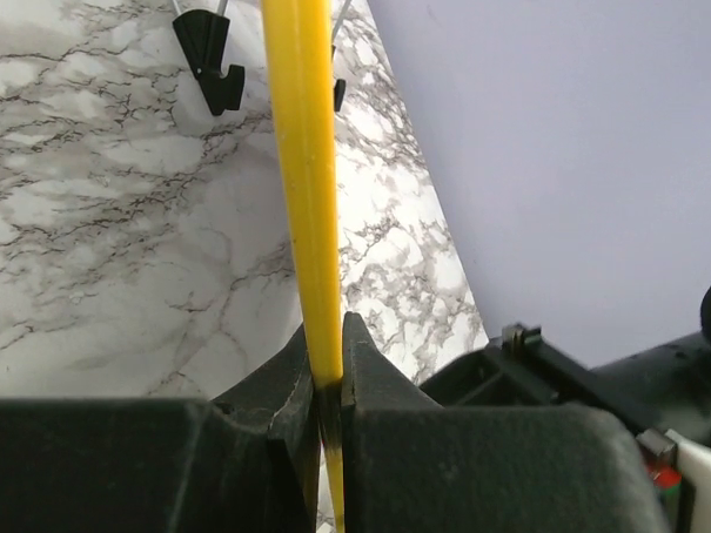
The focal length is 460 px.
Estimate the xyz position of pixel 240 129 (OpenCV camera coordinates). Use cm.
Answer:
(-9.0, -10.7, 35.9)

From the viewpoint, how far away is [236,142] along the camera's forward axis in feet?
1.149

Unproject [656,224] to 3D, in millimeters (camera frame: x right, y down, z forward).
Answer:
(377, -52, 570)

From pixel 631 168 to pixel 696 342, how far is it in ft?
1.411

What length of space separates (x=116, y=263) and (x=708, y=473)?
0.269 metres

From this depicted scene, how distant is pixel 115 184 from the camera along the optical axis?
0.847 ft

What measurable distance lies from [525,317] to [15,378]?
62.8 centimetres

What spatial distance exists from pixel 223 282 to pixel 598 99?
1.708 ft

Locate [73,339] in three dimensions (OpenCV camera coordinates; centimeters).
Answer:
(-13.5, 3.5, 21.8)

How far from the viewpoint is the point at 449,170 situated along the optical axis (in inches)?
26.87

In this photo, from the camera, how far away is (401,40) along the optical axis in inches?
26.49

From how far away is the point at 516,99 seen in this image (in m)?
0.615

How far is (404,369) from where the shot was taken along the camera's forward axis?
459mm

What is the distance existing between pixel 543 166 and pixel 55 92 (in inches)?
22.07

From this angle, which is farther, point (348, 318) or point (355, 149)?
point (355, 149)

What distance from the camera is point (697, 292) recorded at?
0.566 metres

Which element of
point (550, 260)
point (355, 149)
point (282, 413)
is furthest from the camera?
point (550, 260)

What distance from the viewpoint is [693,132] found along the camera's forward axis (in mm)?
528

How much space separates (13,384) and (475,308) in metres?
0.577

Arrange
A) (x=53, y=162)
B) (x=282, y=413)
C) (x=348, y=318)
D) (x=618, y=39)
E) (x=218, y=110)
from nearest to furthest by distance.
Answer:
(x=282, y=413) < (x=348, y=318) < (x=53, y=162) < (x=218, y=110) < (x=618, y=39)

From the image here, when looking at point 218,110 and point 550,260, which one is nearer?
point 218,110

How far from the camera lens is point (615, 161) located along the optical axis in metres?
0.576
